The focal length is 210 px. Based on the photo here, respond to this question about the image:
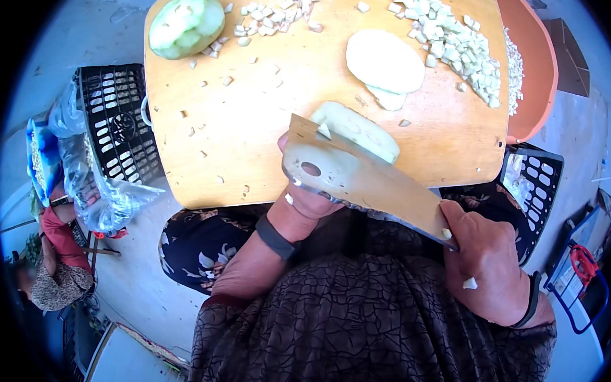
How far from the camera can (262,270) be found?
25.4 centimetres

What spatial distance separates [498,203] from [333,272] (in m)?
0.274

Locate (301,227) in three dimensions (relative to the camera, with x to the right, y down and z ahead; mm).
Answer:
(-5, 45, 255)

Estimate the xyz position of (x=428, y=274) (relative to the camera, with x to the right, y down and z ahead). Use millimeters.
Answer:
(149, 103, 212)

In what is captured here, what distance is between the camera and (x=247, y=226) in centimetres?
33.7

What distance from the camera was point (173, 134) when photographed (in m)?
0.277

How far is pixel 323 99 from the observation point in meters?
0.251

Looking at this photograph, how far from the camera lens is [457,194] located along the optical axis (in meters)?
0.304

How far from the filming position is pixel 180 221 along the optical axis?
277 mm

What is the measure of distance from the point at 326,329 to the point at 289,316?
1.71 inches

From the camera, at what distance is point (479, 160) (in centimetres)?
26.2

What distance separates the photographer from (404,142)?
0.878 ft

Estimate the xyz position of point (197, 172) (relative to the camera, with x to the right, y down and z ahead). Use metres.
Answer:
(-0.172, -0.031, 0.304)

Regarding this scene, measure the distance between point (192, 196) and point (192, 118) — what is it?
132 millimetres

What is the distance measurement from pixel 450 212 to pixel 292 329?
18.9 centimetres

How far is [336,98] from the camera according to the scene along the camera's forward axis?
248 mm
